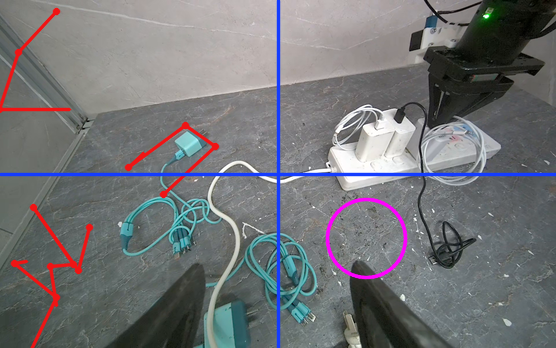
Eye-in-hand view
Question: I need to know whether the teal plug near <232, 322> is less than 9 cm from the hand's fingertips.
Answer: no

